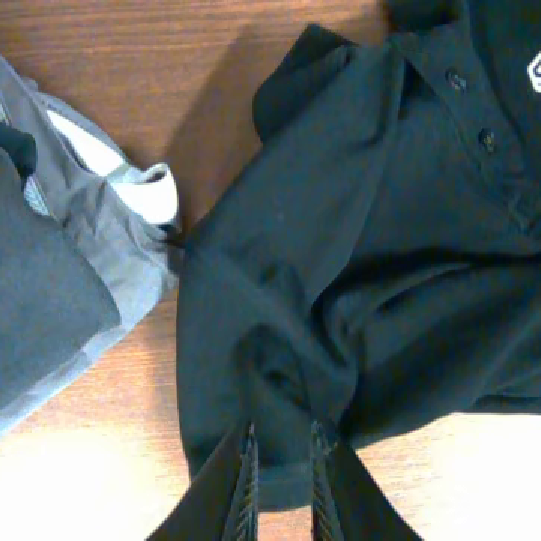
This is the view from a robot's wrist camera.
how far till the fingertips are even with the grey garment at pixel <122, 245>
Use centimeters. 16.6 centimeters
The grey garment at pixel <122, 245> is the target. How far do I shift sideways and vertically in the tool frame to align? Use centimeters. Left by 8.8 centimeters and down by 2.9 centimeters
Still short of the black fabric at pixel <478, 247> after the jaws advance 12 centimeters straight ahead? Yep
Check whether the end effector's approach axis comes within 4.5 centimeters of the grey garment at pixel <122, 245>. Nope
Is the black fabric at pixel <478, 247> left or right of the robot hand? Right
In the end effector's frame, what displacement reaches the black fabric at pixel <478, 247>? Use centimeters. Right by 10.8 centimeters, down by 3.8 centimeters and forward by 18.5 centimeters
